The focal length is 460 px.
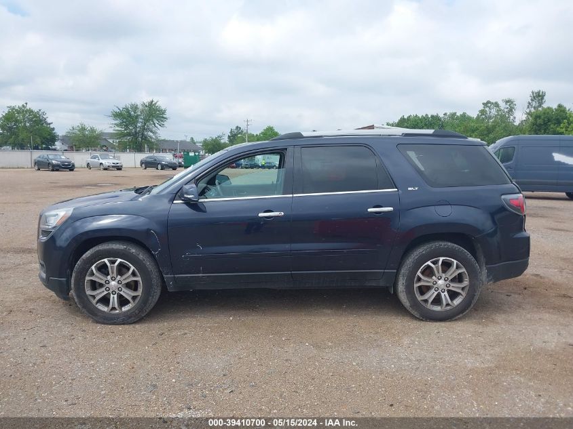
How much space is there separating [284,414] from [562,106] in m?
54.3

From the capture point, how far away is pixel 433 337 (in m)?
4.11

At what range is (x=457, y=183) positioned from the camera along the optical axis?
460 cm

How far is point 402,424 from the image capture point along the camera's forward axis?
2.83 metres

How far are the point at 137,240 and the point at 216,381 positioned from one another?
167 cm

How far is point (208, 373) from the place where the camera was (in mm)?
3464

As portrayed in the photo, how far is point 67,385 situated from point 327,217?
8.27 ft

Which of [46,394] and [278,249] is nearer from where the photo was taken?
[46,394]

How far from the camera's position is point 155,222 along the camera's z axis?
4.35m

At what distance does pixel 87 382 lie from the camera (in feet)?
10.9

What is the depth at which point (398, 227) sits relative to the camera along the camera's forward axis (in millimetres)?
4403

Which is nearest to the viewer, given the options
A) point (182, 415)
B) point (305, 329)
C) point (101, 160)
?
point (182, 415)

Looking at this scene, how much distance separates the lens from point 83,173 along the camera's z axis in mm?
34427

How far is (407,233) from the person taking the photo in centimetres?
441

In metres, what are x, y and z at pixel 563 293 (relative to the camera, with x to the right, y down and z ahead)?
(3.21, 0.91, 5.39)

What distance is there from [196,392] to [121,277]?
1.62m

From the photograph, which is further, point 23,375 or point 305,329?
point 305,329

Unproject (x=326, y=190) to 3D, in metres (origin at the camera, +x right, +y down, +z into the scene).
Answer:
(0.38, -0.24, 4.50)

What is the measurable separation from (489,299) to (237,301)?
2.79 m

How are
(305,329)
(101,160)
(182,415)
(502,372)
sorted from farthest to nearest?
(101,160) → (305,329) → (502,372) → (182,415)

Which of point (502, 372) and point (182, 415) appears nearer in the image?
point (182, 415)

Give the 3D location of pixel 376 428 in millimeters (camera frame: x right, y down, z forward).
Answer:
(541, 1291, 2797)

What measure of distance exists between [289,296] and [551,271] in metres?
3.79
